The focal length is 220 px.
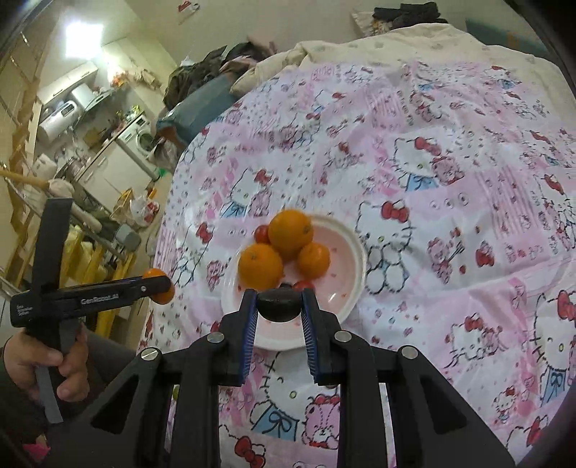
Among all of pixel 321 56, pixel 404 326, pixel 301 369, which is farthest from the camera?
pixel 321 56

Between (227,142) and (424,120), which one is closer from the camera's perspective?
(424,120)

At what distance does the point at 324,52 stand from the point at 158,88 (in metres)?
2.848

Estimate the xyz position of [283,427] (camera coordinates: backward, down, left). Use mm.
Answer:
(-174, 200, -5)

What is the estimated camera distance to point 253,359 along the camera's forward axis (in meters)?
0.253

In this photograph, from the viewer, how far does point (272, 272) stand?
27.8 centimetres

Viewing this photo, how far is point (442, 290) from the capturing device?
0.640 ft

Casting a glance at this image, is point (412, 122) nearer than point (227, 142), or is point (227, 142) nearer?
point (412, 122)

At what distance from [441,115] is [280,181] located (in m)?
0.357

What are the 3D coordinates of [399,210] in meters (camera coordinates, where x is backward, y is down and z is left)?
(-0.264, -0.039, -0.161)

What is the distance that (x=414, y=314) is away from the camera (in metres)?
0.195

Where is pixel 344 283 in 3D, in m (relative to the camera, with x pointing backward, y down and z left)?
(-0.256, 0.053, -0.079)

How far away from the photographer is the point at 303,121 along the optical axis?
466 mm

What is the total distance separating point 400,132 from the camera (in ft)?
1.127

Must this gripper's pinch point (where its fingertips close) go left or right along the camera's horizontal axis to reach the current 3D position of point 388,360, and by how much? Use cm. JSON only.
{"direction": "right", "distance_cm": 4.0}

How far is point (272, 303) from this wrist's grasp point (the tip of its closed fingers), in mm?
17

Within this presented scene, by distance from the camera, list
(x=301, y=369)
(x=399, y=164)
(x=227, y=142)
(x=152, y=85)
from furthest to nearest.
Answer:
1. (x=152, y=85)
2. (x=227, y=142)
3. (x=399, y=164)
4. (x=301, y=369)

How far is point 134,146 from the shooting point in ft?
6.911

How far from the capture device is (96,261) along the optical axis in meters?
1.211

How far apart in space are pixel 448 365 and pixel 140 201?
7.344 ft

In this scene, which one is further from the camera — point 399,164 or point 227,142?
point 227,142

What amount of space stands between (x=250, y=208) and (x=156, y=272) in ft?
0.721

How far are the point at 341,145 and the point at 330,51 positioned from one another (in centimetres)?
63.7

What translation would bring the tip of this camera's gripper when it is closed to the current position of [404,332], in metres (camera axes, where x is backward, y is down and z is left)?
(-0.056, 0.057, -0.126)

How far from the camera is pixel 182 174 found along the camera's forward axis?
51.7cm

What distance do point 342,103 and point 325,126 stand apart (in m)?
0.079

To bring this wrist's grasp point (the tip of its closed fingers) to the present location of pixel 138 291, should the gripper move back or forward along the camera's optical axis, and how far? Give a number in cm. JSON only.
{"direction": "forward", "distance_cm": 4.4}
